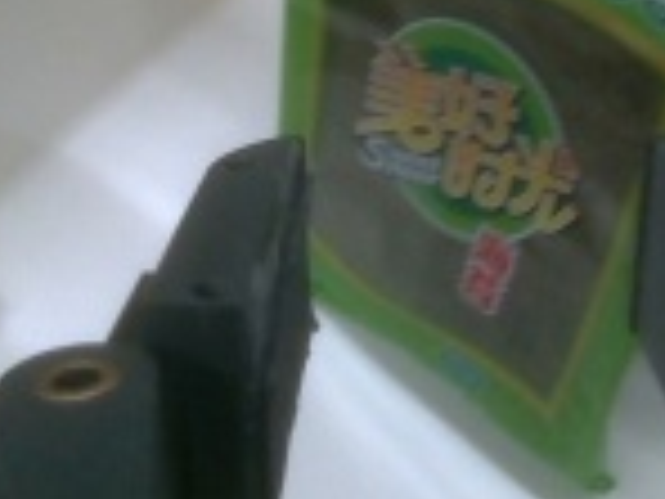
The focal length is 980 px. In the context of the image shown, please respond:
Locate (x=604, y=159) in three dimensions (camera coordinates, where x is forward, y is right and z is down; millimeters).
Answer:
(180, 51, -17)

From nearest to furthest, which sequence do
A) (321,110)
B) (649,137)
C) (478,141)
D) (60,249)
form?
1. (649,137)
2. (478,141)
3. (321,110)
4. (60,249)

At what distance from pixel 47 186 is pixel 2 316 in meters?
0.045

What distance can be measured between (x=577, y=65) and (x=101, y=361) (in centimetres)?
12.5

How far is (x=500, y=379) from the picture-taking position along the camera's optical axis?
228 mm

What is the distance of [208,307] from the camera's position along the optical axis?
73mm

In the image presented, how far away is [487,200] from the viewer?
0.680 ft

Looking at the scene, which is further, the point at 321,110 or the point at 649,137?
the point at 321,110

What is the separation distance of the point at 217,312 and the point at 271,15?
0.274 meters

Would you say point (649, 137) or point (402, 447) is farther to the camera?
point (402, 447)

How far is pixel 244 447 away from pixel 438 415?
184 mm

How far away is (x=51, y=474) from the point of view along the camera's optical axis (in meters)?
0.062

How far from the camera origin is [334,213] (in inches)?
9.62

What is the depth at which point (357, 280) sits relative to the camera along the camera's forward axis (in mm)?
251

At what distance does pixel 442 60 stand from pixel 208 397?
13.5 centimetres

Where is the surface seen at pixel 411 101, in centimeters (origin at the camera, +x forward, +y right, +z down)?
(20.9, 1.7, -3.2)

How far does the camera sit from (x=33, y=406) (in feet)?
0.222

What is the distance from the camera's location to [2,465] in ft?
0.206

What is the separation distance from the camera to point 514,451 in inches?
9.77

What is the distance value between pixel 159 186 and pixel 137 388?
231mm

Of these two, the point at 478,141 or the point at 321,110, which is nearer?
the point at 478,141

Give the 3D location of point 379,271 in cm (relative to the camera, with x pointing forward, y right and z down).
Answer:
(24.2, 1.2, 0.5)

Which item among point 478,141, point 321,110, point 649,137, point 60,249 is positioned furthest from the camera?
point 60,249
